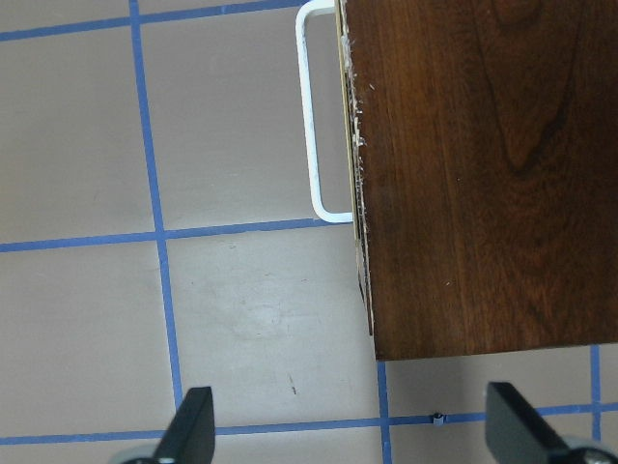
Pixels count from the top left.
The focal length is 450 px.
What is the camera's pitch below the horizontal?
Approximately 84 deg

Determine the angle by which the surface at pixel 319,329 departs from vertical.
Approximately 90 deg

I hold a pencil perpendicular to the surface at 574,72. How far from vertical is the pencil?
Approximately 1 deg

